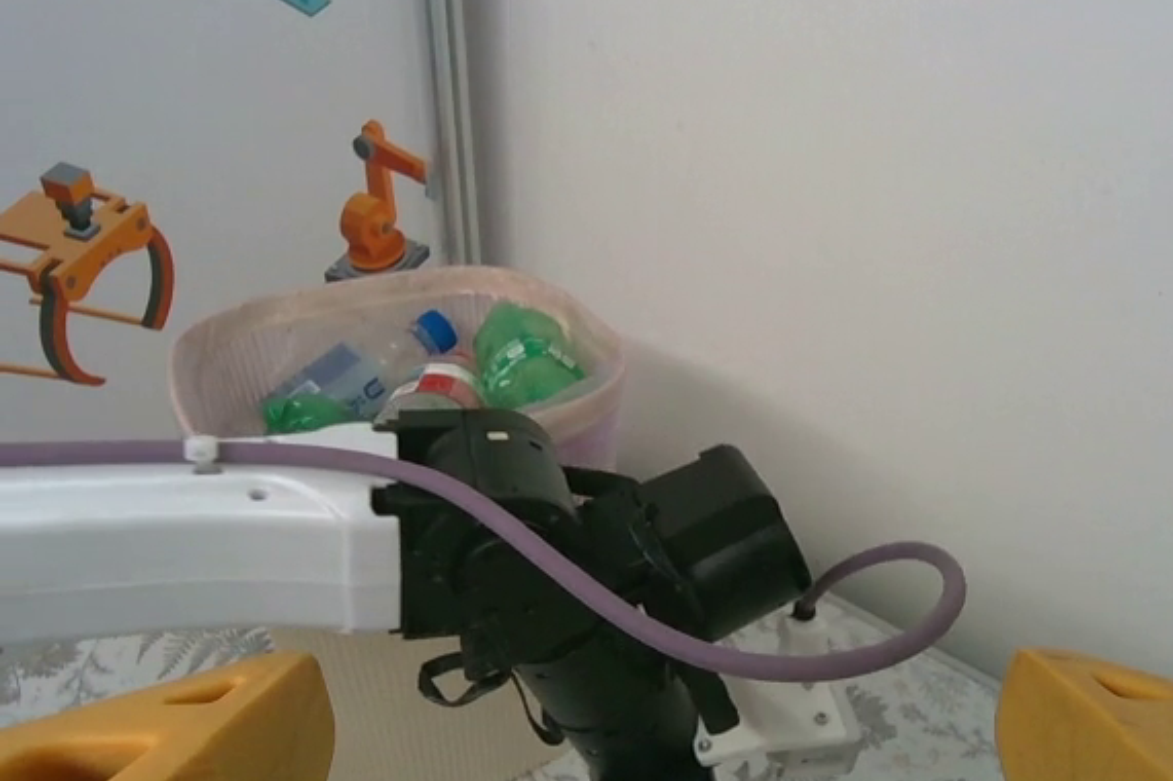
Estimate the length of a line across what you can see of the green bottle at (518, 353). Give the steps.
Actual size ≈ 6.0 cm
Opposite edges: (481, 372), (562, 331)
Size in the image = √((562 − 481)² + (372 − 331)²) = 91 px
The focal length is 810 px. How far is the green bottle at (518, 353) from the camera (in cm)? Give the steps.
Distance from the camera = focal length × actual size / size in the image = 810 × 6.0 / 91 = 53.4 cm
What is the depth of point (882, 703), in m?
0.637
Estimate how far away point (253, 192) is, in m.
0.750
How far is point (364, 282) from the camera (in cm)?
59.3
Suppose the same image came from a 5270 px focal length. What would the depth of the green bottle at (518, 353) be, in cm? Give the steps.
Distance from the camera = focal length × actual size / size in the image = 5270 × 6.0 / 91 = 347.5 cm
